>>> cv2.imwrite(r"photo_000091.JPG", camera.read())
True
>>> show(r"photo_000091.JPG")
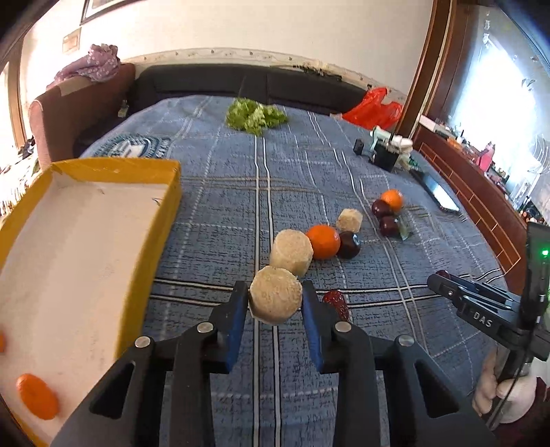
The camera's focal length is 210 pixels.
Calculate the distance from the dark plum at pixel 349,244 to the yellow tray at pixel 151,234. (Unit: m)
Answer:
0.181 meters
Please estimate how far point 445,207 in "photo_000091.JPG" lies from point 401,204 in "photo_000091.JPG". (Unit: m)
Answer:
0.177 meters or so.
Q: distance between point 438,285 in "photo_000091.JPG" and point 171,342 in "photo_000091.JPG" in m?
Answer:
The distance is about 0.244 meters.
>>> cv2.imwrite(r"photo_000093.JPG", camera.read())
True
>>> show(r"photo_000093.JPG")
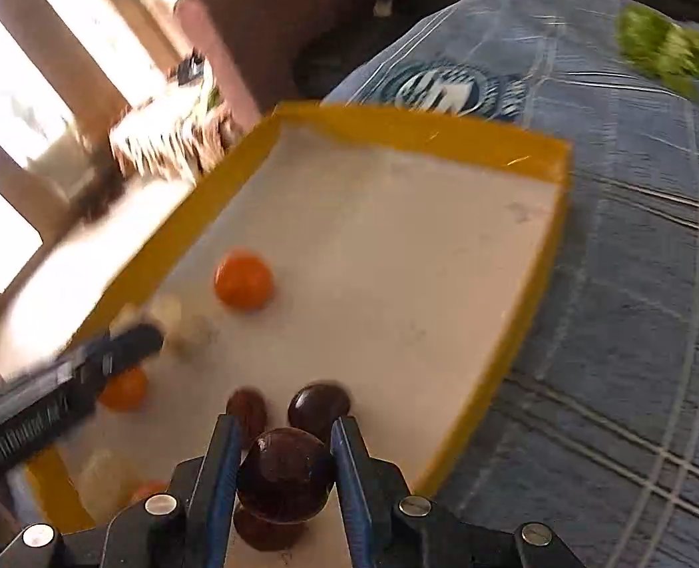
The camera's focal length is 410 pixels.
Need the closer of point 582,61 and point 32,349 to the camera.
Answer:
point 582,61
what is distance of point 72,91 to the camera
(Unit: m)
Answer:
Looks like 2.196 meters.
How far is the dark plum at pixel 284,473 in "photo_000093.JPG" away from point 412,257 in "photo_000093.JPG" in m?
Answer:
Looks like 0.154 meters.
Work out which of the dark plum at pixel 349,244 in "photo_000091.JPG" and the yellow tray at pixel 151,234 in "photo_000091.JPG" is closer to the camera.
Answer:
The yellow tray, it seems.
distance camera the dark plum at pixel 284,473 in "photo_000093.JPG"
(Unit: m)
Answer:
About 0.099 meters from the camera.
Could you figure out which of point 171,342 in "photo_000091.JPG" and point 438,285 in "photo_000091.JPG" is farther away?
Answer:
Point 438,285 in "photo_000091.JPG" is deeper.
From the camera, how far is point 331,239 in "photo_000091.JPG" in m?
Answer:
0.193 meters, roughly.
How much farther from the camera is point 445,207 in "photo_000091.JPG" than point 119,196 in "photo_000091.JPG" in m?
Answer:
Point 445,207 in "photo_000091.JPG" is farther by 0.128 meters.
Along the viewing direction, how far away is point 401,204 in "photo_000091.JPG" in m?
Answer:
0.273 meters or so.
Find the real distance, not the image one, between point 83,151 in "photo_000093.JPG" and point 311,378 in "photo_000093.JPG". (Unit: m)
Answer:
Roughly 3.109 meters.
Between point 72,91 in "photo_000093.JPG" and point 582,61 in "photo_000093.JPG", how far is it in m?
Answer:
3.096 meters
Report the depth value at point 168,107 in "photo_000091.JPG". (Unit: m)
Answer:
I'd estimate 0.435 meters.
